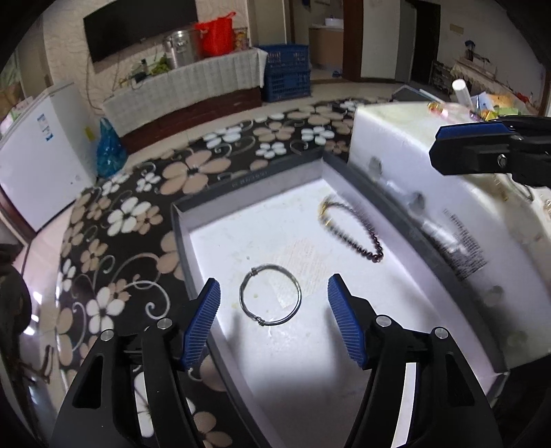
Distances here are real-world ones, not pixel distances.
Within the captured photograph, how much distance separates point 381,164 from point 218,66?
1.457m

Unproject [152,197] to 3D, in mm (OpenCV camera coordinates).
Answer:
(-165, -41, 248)

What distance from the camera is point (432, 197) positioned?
5.10 inches

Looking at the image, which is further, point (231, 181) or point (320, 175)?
point (320, 175)

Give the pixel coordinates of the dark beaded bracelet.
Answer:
(355, 229)

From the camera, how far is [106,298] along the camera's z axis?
16.1cm

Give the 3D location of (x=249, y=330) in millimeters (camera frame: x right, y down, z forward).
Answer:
(-19, 75, 143)

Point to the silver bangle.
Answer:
(270, 295)

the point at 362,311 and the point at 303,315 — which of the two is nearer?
the point at 362,311

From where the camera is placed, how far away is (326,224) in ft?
0.645

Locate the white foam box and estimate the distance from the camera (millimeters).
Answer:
[396, 145], 141 millimeters

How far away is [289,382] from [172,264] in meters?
0.146

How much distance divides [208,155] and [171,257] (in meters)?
0.174

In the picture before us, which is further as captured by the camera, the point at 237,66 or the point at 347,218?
the point at 237,66

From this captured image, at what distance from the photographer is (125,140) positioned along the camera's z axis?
1.153 metres

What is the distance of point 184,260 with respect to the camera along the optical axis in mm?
148

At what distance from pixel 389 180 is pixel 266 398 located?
19.9cm

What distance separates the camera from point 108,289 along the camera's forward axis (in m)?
0.168

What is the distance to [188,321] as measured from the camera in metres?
0.077

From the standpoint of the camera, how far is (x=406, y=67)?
6.745ft

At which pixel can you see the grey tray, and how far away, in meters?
[248, 179], 0.198 meters
